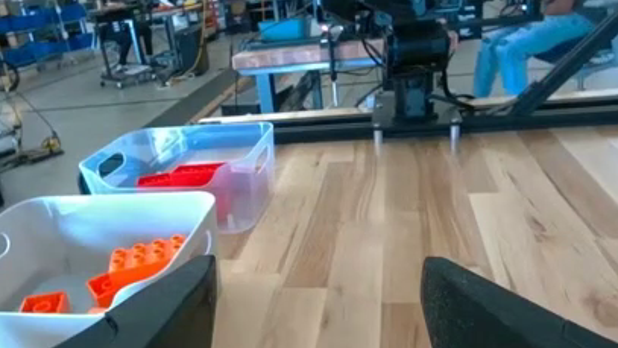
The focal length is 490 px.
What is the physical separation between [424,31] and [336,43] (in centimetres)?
112.6

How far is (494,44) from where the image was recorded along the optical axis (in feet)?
2.123

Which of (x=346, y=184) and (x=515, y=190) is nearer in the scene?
(x=515, y=190)

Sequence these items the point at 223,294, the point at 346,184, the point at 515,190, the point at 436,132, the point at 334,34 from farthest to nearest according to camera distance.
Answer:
the point at 334,34
the point at 436,132
the point at 346,184
the point at 515,190
the point at 223,294

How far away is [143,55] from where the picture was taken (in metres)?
5.545

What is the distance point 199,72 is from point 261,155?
212.32 inches

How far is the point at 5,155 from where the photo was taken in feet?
13.033

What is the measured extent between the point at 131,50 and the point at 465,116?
5670 mm

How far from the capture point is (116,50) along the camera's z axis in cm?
589.2

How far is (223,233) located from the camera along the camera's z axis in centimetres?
51.0

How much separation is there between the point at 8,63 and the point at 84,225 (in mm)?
5556

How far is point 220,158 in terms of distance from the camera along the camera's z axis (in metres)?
0.639

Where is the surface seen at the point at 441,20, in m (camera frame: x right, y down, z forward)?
(0.175, -0.204, 0.673)

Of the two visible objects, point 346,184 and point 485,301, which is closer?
point 485,301

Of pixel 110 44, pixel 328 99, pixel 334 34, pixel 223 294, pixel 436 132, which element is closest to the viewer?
pixel 223 294

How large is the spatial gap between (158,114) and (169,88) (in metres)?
0.769

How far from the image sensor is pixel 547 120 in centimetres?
70.0

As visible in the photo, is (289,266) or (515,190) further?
(515,190)

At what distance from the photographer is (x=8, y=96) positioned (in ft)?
15.723

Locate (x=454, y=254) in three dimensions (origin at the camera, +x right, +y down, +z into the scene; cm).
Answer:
(12.6, 7.0, 43.1)

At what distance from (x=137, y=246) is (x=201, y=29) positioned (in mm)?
5206

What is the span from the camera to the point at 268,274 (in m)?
0.431

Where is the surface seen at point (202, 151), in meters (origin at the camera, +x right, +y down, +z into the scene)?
(-0.140, -0.029, 0.640)
